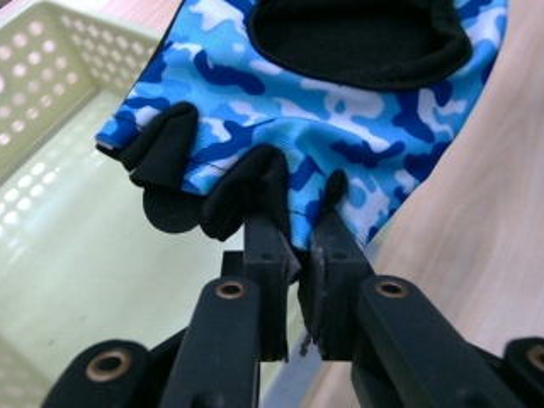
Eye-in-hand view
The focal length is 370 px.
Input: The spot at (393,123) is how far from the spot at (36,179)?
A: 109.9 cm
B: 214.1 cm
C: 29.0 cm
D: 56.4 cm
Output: C
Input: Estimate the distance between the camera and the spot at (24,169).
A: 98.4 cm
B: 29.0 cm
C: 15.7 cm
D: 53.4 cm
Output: B
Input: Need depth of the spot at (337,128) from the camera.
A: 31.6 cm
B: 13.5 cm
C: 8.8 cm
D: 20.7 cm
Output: C
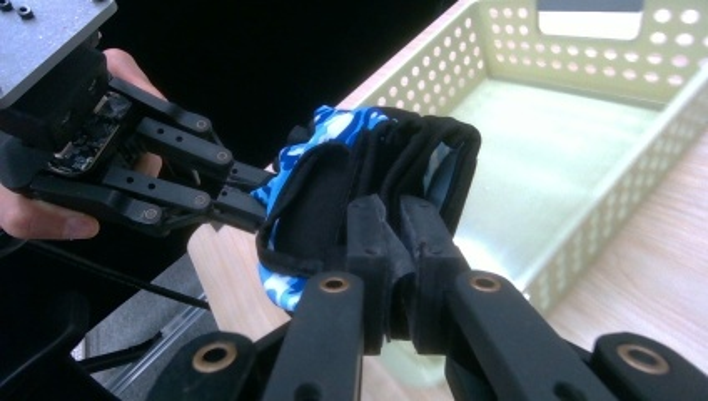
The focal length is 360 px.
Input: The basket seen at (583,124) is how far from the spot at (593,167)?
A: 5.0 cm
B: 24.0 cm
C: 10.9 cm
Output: A
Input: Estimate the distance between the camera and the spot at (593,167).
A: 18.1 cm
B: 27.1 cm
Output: B
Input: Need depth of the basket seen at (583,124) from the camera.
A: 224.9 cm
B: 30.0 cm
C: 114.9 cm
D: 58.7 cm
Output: B
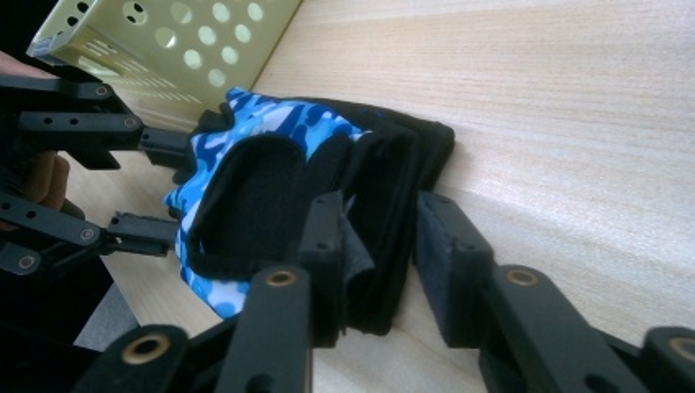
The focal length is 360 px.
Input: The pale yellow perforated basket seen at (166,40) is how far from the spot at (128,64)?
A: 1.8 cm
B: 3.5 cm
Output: B
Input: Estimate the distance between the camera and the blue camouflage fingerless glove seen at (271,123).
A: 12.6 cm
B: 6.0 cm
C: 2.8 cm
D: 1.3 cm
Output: A
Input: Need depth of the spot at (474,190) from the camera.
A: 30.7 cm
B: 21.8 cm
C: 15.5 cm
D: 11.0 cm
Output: D
